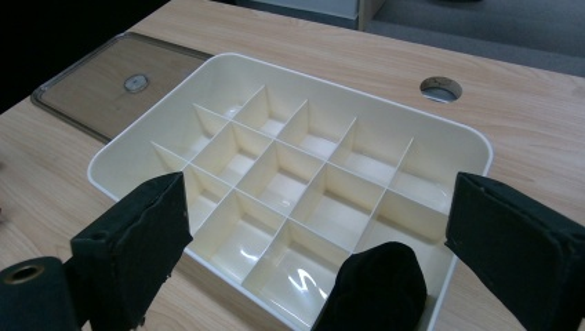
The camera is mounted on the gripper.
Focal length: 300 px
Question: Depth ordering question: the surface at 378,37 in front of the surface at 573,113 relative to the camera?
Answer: No.

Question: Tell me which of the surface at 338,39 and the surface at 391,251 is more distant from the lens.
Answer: The surface at 338,39.

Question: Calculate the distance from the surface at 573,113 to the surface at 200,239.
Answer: Approx. 41.1 centimeters.

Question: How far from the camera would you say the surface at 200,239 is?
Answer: Approx. 24.9 centimeters.

